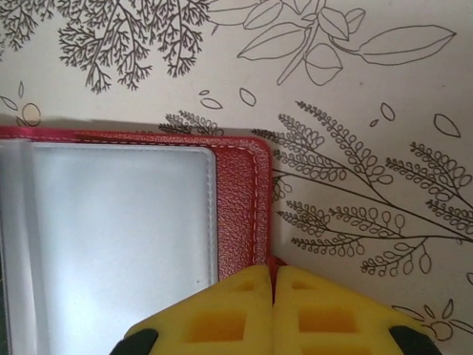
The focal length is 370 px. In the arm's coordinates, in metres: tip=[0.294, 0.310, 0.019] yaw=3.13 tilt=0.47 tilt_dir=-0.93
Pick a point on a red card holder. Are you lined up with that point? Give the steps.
Red card holder: at (242, 156)
Where the gripper would land: (277, 276)
Error right in the image ≈ -0.008 m
Error up in the image ≈ 0.032 m
Image right, in the arm's axes = (cos(yaw), sin(yaw)) = (cos(3.13), sin(3.13)) = (-1.000, 0.012)
Image up, in the arm's axes = (-sin(yaw), cos(yaw)) = (-0.012, -1.000)
Move = error right × image right + error up × image up = -0.008 × (-1.000, 0.012) + 0.032 × (-0.012, -1.000) = (0.008, -0.032) m
Goal = tip + move = (0.294, 0.310) + (0.008, -0.032) = (0.302, 0.278) m
Distance to move = √(0.008² + (-0.032)²) = 0.033 m
Lined up (within 0.02 m)? 0.033 ≥ 0.02, so no
